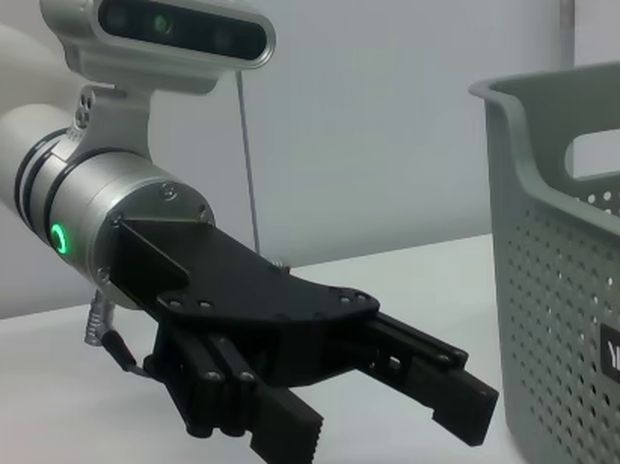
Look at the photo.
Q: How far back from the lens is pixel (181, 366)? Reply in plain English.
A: Close to 31.5cm.
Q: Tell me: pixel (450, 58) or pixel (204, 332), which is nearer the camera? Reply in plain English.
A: Pretty sure it's pixel (204, 332).
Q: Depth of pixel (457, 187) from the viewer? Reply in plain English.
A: Roughly 85.8cm.
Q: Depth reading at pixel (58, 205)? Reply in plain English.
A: Depth: 40.1cm.
